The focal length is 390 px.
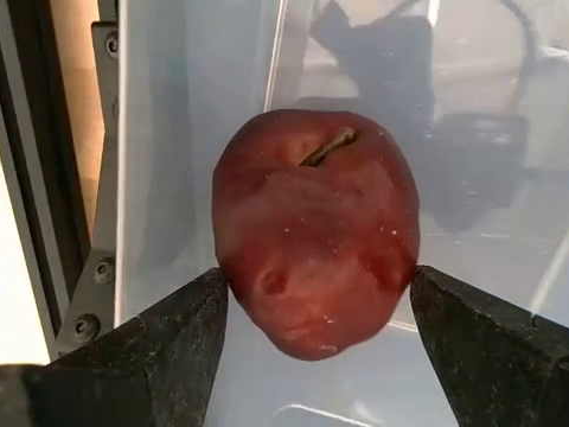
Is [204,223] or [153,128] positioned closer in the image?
[153,128]

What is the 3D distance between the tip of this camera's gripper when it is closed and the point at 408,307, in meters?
0.07

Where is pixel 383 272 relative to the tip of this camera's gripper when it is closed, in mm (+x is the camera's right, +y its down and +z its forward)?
(14, -6, -15)

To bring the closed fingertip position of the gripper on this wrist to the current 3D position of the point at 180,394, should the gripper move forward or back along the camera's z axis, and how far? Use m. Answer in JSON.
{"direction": "back", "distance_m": 0.038}

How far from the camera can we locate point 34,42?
14.4 centimetres

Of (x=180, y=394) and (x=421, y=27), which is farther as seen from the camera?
(x=421, y=27)

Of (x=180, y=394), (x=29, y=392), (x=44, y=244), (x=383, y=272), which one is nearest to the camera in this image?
(x=29, y=392)

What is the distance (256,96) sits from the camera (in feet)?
0.46

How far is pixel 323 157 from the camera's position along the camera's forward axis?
96mm

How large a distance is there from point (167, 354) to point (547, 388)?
6.0cm

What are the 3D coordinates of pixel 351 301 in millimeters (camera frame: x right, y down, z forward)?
(16, 21, 92)

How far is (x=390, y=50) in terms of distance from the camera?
4.98 inches

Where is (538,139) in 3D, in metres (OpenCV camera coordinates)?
(0.084, -0.025, 0.126)

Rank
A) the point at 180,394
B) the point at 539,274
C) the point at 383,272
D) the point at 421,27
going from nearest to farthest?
1. the point at 180,394
2. the point at 383,272
3. the point at 421,27
4. the point at 539,274

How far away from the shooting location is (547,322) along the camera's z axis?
6.9 centimetres

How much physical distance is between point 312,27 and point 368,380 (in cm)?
15.1

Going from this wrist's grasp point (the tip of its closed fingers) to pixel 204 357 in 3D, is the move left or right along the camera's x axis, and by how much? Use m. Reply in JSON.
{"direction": "left", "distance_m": 0.028}

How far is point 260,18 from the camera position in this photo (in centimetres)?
13.1

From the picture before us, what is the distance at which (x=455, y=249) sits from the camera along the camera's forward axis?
0.15 metres

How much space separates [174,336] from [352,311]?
4.4 centimetres

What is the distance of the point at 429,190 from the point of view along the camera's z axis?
0.14 metres

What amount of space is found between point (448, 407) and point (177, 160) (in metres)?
0.16

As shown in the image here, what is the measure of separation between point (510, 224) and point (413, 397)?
3.65 inches

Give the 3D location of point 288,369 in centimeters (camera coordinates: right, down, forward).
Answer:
(0.2, 7.6, 18.5)

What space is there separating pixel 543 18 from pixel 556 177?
2.00 inches

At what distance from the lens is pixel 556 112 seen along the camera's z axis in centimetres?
12.2
